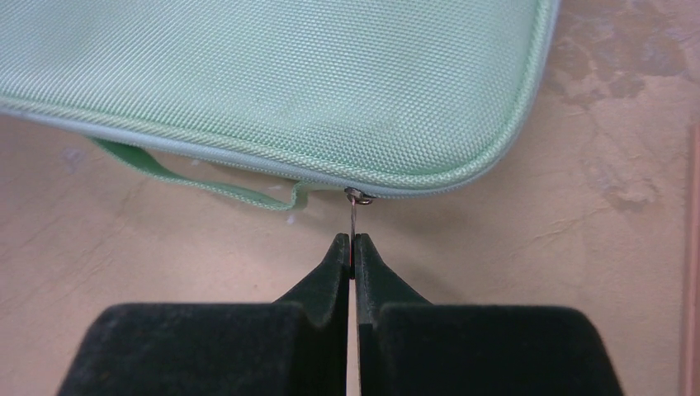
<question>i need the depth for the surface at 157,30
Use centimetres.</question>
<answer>Approximately 13.7 cm.</answer>
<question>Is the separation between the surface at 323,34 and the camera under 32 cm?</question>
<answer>Yes.</answer>
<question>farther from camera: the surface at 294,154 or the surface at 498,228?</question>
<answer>The surface at 498,228.</answer>
